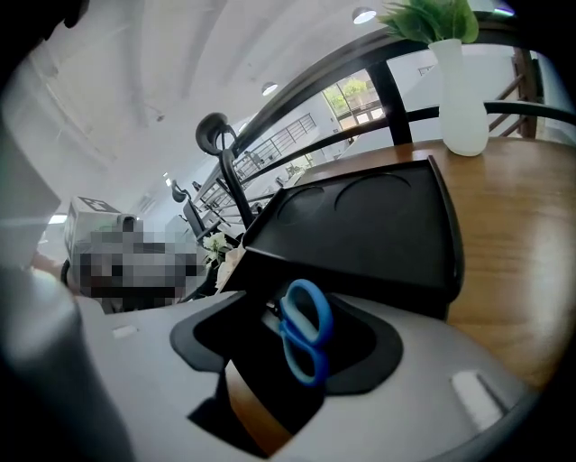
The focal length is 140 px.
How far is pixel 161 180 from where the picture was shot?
3112mm

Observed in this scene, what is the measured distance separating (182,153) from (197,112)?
1384 mm

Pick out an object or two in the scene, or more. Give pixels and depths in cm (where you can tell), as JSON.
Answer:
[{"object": "blue-handled scissors", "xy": [305, 328]}, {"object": "wooden table", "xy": [533, 262]}, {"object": "black container", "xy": [360, 225], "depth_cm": 12.0}]

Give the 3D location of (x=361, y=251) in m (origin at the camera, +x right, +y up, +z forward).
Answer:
(0.061, -0.017, 0.104)

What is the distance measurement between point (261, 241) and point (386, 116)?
48.0 centimetres

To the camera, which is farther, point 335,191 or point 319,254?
point 335,191

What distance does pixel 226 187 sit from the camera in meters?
1.320

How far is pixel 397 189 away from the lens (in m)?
0.114

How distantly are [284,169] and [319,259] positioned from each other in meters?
6.707

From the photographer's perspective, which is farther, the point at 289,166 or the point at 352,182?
the point at 289,166

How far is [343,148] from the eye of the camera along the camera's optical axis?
6.420m

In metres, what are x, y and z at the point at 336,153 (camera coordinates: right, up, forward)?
(2.720, 4.252, 6.671)

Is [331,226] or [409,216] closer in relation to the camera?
[409,216]

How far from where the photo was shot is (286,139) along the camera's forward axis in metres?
5.536

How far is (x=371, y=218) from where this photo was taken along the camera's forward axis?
0.382 ft

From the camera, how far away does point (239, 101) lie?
3.500 m

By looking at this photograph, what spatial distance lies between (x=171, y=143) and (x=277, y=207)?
485.7 centimetres

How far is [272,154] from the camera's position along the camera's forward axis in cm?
557.4
